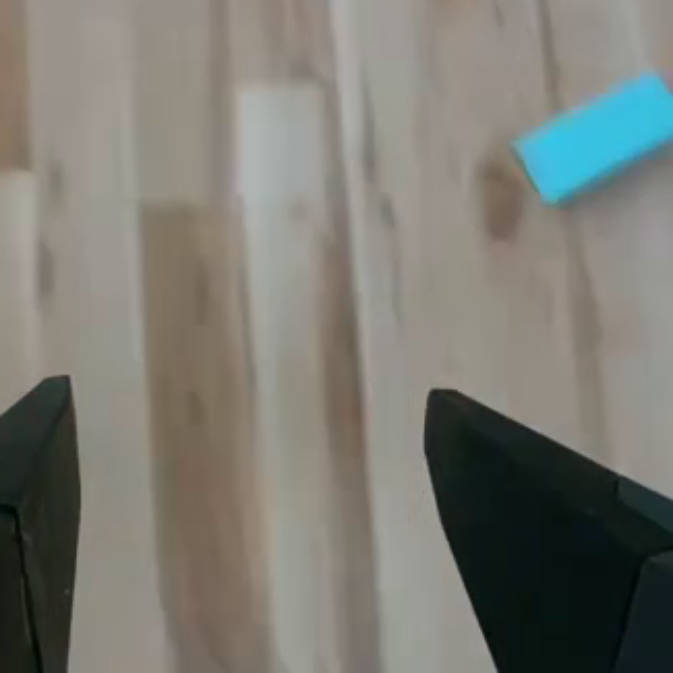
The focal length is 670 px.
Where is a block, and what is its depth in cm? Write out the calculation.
Position in the image: (607, 133)
Edge pixels: (585, 104), (620, 170)
Size in pixels = √((620 - 585)² + (170 - 104)²) = 75 px
Real size ≈ 3.0 cm
Depth = focal length · real size / size in pixels = 670 · 3.0 / 75 = 26.8 cm
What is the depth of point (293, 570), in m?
0.27
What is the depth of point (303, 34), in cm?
28.4
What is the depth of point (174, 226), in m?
0.28
